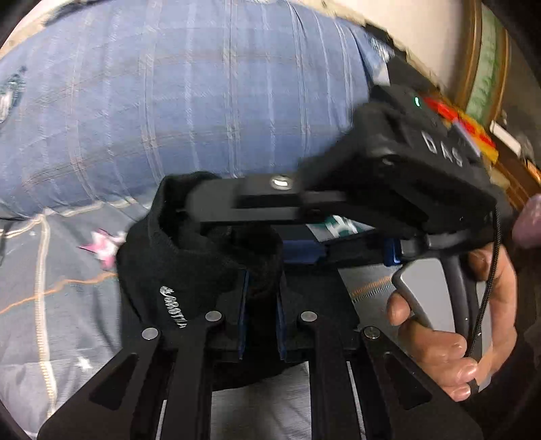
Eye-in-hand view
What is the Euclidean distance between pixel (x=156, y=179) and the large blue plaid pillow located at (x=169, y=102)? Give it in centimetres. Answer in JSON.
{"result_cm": 15.0}
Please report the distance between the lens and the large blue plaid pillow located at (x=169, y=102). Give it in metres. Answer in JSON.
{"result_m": 0.301}
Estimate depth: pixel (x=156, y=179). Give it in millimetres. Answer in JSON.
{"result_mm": 363}
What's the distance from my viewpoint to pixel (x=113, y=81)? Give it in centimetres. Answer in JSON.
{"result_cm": 23.7}
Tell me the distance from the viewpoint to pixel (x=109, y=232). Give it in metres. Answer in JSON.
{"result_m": 0.255}
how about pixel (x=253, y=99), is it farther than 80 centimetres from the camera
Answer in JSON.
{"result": false}
